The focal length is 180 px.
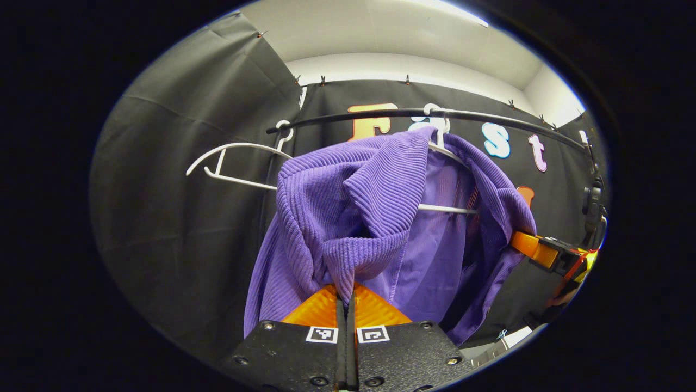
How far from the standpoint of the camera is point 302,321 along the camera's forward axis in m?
0.071

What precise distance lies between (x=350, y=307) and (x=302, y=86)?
137.0 cm

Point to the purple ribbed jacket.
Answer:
(348, 218)

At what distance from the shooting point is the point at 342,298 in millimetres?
100

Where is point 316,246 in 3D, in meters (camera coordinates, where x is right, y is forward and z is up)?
(-0.022, 0.116, -0.038)

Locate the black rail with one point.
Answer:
[489,117]

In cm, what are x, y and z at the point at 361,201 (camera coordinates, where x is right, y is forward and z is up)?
(0.9, 11.1, -0.2)

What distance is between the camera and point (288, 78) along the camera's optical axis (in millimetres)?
758

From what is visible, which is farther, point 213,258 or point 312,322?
point 213,258

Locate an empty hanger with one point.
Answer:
(228, 163)

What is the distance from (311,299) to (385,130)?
2.945 ft

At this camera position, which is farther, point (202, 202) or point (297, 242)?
point (202, 202)

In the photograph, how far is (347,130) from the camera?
0.885 metres

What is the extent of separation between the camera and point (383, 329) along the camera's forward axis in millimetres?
61

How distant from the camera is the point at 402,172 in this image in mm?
136

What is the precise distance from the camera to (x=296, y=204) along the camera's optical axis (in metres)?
0.113

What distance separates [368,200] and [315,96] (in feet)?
3.876

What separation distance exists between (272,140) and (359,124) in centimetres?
46.3

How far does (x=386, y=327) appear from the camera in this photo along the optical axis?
6.2 centimetres

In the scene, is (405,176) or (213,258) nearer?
(405,176)

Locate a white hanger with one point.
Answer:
[443, 208]
